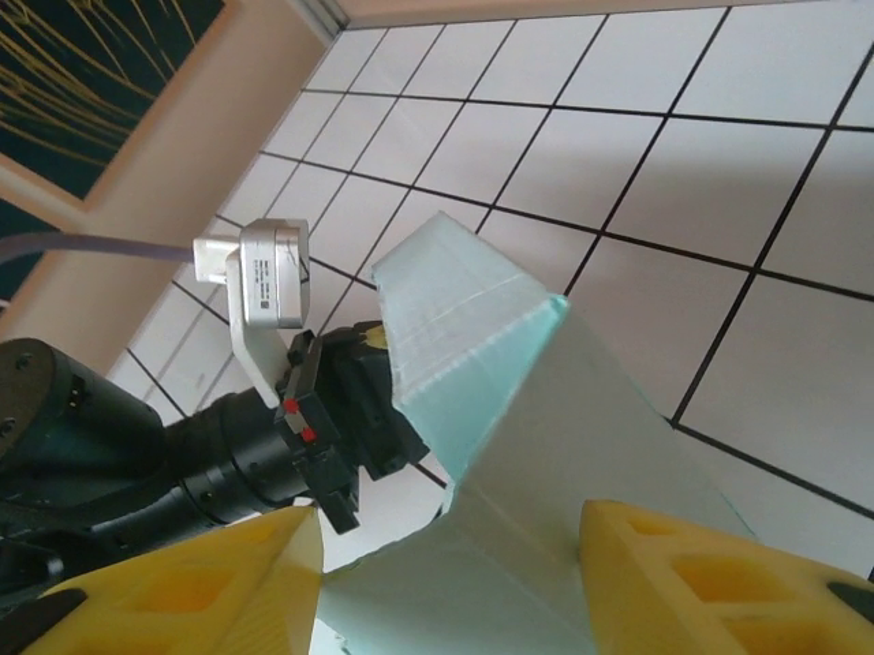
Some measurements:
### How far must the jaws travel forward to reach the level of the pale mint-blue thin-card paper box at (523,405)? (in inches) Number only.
0.7

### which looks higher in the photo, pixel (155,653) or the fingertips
the fingertips

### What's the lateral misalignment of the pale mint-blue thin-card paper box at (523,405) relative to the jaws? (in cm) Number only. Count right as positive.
+1.4

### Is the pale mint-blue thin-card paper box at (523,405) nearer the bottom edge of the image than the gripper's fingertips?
no

